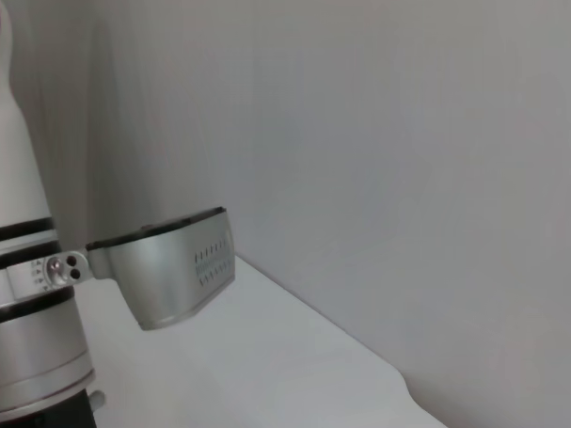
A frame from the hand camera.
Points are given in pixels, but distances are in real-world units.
The point at [217, 38] lies at a distance from the point at [314, 48] of about 193 mm.
Along the camera's viewing axis, the point at [189, 141] is 852 mm out.
From the lens, the point at [362, 70] is about 536 mm away.
